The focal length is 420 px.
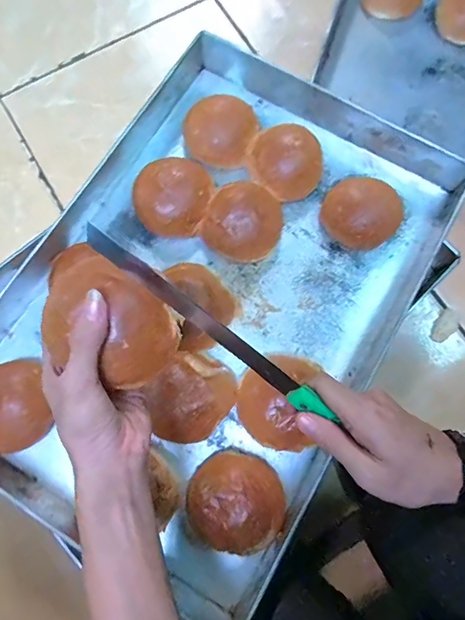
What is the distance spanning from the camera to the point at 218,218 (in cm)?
51.8

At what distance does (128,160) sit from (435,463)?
0.50 meters

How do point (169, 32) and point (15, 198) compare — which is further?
point (169, 32)

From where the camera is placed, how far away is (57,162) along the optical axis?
0.64 m

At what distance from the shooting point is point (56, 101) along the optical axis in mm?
660

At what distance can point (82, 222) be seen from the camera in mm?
542

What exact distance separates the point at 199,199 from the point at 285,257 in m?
0.14

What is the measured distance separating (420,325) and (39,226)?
1.879ft

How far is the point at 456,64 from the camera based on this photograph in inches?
27.55

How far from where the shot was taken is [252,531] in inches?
16.78

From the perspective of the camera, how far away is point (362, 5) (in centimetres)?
73.7

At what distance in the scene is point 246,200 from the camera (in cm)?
51.5

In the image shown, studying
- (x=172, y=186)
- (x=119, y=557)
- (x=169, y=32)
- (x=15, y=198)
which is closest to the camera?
(x=119, y=557)

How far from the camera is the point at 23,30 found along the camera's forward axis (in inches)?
27.11

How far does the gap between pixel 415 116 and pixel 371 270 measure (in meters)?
0.30

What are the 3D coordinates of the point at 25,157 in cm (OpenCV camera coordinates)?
(-31.8, -23.4, 63.7)

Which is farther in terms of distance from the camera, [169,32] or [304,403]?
[169,32]

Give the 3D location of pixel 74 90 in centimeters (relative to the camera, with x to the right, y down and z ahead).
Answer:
(-25.2, -35.1, 66.7)

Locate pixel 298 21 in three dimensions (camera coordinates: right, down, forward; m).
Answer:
(0.118, -0.512, 0.744)

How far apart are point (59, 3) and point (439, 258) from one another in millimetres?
745

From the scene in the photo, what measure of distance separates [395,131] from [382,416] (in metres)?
0.40

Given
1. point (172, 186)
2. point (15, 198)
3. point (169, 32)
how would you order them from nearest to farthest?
point (172, 186)
point (15, 198)
point (169, 32)

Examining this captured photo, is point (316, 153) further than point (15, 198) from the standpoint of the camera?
No
